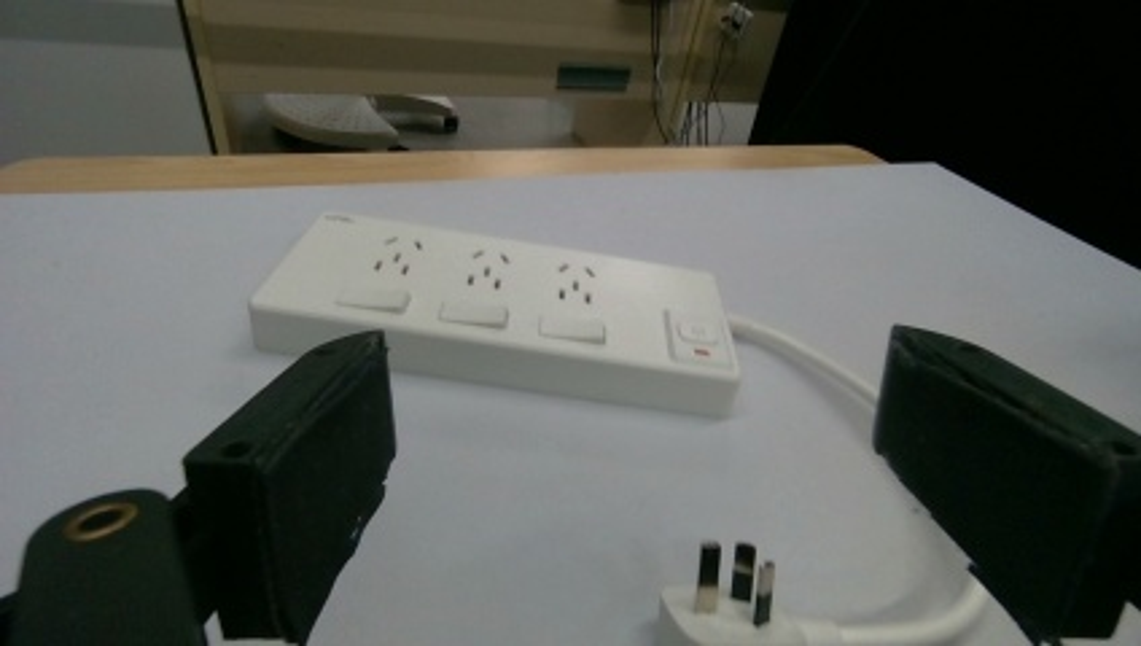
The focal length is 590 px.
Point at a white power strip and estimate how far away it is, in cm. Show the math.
Pixel: (504, 313)
Endpoints: (271, 276), (734, 346)
Span in the image = √((734 - 271)² + (346 - 276)²) = 468 px
Physical span ≈ 21.2 cm
Depth = focal length × physical span / span in the image = 590 × 21.2 / 468 = 26.7 cm
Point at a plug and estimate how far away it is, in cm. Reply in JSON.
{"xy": [706, 617], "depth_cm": 16.9}
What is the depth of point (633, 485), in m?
0.231
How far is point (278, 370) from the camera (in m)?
0.248
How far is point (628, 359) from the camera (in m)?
0.253
